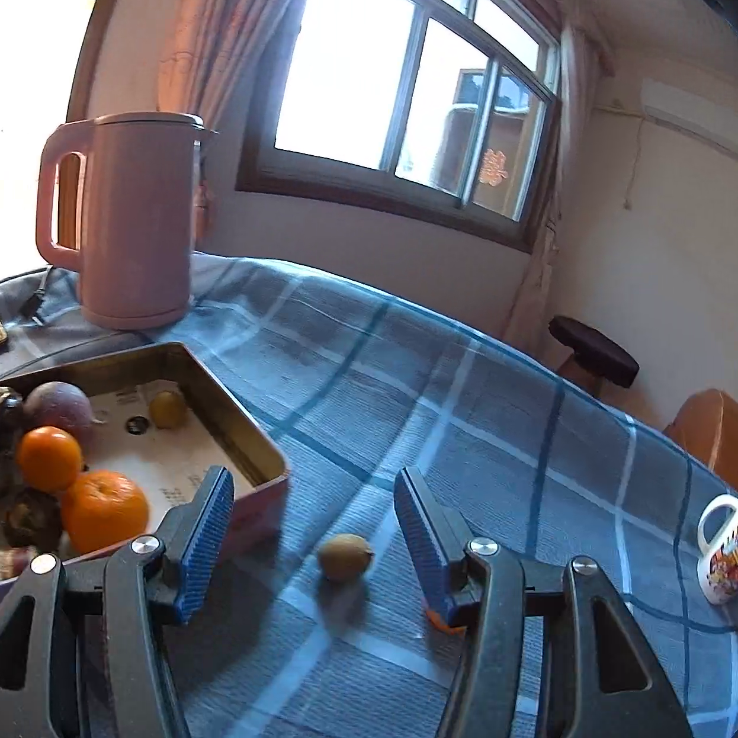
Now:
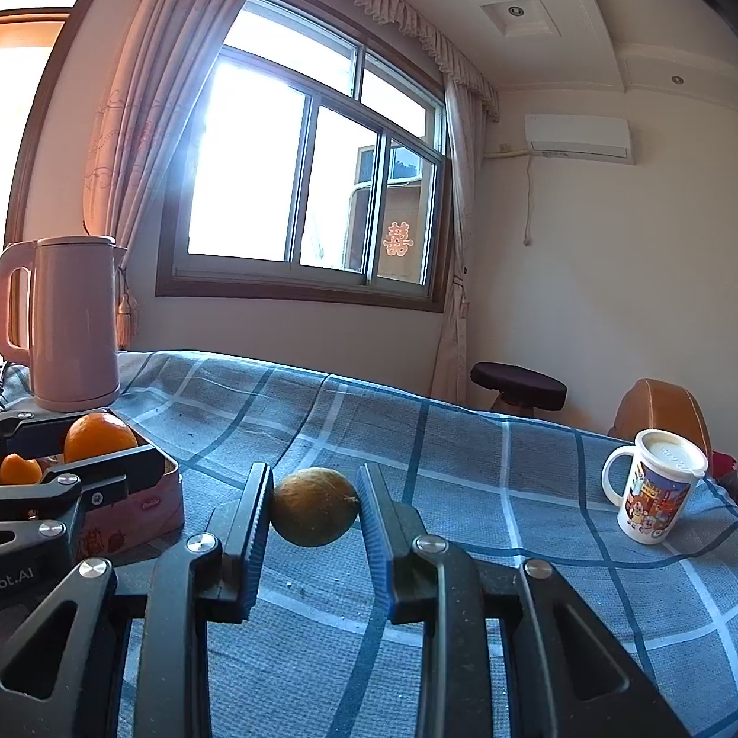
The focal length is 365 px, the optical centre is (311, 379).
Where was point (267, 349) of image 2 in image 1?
[352, 263]
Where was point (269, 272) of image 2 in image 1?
[362, 179]
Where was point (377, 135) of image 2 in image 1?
[488, 59]
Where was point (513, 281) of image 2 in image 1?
[606, 241]
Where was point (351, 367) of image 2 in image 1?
[434, 294]
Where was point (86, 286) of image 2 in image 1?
[159, 174]
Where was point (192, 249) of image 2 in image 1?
[280, 144]
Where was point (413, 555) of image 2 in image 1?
on the gripper
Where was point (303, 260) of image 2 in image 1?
[397, 172]
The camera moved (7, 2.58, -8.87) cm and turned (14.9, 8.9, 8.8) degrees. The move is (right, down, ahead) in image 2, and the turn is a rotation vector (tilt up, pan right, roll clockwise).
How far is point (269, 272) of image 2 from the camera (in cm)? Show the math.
Same point in image 1: (362, 179)
Lens distortion: too large to triangulate
Estimated depth: about 146.8 cm
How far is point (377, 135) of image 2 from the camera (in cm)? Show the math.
Same point in image 1: (488, 59)
Lens distortion: too large to triangulate
Estimated depth: about 165.9 cm
